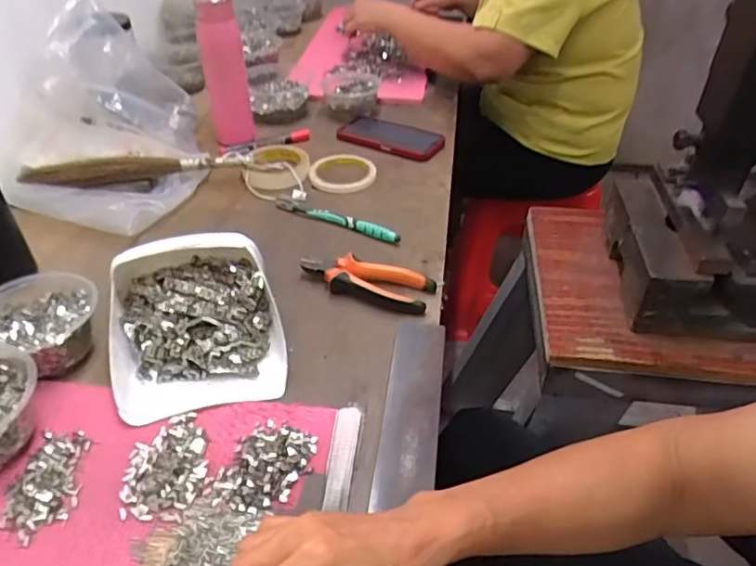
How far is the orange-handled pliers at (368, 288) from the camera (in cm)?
64.0
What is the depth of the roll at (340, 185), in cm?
85.2
